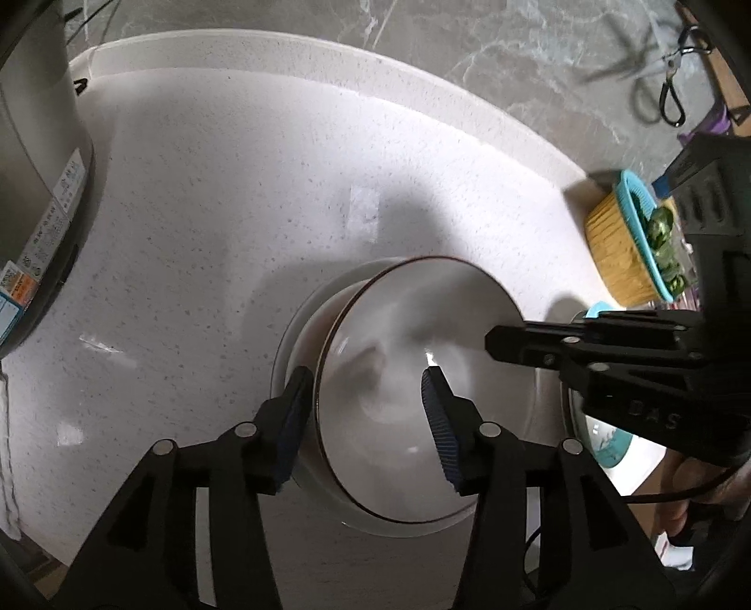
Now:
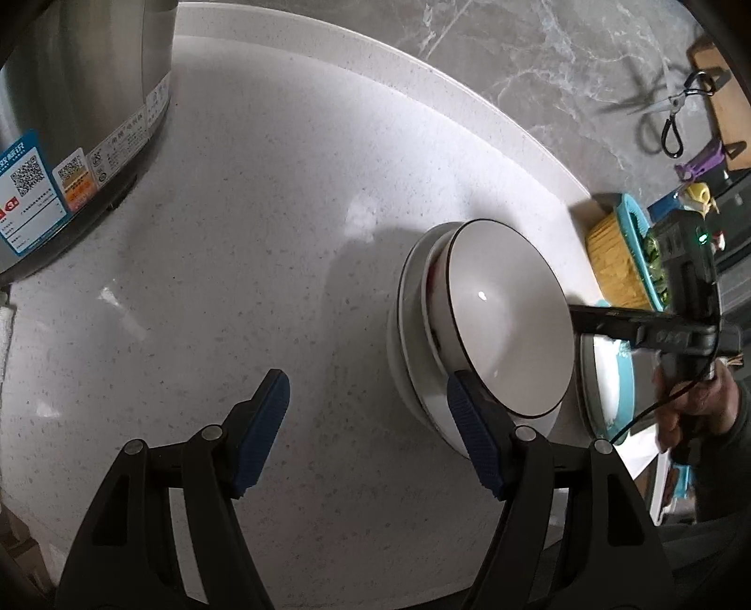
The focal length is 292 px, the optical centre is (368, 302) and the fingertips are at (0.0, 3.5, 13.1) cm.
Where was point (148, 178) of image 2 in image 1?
[88, 245]
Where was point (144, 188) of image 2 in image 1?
[86, 257]
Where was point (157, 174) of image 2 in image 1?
[93, 242]
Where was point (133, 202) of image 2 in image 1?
[78, 273]
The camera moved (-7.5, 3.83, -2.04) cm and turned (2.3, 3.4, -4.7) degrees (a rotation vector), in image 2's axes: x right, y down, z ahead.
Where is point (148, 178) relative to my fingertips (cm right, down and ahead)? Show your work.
Match in image 1: (88, 245)
Lens distortion: too large to triangulate
Estimated depth ≈ 16.7 cm
Right of the camera ≈ -17.6 cm
Down from the camera ≈ -9.9 cm
From the fingertips = (right, down, depth) - fingertips = (-17.6, -9.9, 16.7) - (0.0, 3.5, 13.1) = (-17.6, -13.4, 3.6) cm
Would closing now pinch that exact spot? no
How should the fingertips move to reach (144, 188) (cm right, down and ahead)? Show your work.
Match in image 1: (86, 257)
Lens distortion: too large to triangulate
Estimated depth ≈ 16.3 cm
Right of the camera ≈ -17.4 cm
Down from the camera ≈ -8.8 cm
From the fingertips = (right, down, depth) - fingertips = (-17.4, -8.8, 16.3) - (0.0, 3.5, 13.1) = (-17.4, -12.3, 3.2) cm
Would closing now pinch that exact spot? no
